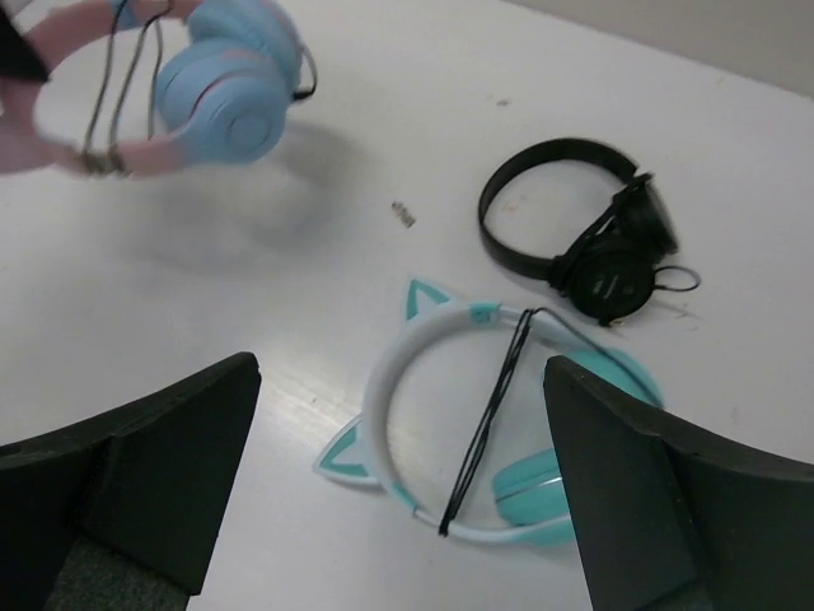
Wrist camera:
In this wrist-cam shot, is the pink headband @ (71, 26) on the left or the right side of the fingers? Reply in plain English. To reach the pink headband @ (71, 26), the hand has to go left.
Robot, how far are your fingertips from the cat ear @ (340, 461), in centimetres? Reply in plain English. The gap between the jaw tips and the cat ear @ (340, 461) is about 23.2 centimetres.
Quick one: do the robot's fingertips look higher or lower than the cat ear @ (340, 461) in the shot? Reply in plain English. In the shot, the robot's fingertips appear higher than the cat ear @ (340, 461).
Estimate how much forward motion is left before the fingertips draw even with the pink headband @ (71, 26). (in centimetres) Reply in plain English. For the fingertips to be even with the pink headband @ (71, 26), the arm must advance 32.1 centimetres.
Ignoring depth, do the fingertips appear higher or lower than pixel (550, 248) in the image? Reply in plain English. In the image, the fingertips appear lower than pixel (550, 248).
